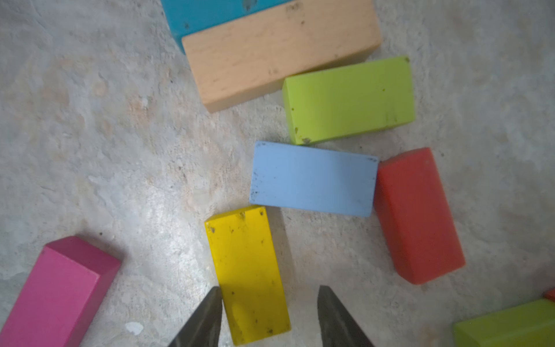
To place the pink block at column 72, row 275 at the plain wood block at column 305, row 35, the robot would have to move it horizontally to the right in the image.
The horizontal direction the pink block at column 72, row 275 must move in the image to reach the lime-green block at column 355, row 99 is right.
The position of the light blue block at column 303, row 177, relative to the plain wood block at column 305, row 35 in the camera's left/right, up/down and forward/back directions, is 0.001 metres left, 0.063 metres down and 0.002 metres forward.
In this picture, the light blue block at column 303, row 177 is positioned, with respect to the red block at column 411, row 206, to the left.
The lime-green block at column 355, row 99 is the target; the vertical direction the red block at column 411, row 206 needs to travel in the image is up.
The answer for where the lime-green block at column 355, row 99 is vertically in the image relative to the pink block at column 72, row 275 is up.
